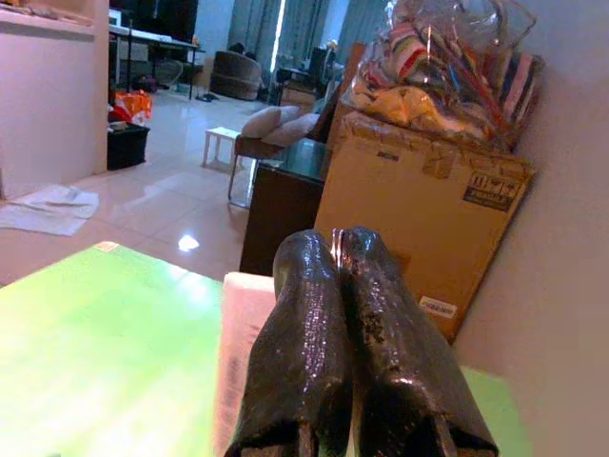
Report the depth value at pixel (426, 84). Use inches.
25.7 inches

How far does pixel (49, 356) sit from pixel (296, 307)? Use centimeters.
40.5 centimeters

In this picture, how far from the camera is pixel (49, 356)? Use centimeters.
36.9 centimeters

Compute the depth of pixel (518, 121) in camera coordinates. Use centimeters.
68.9 centimeters

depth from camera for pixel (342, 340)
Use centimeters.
6.2 centimeters

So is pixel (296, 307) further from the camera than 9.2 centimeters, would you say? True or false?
False

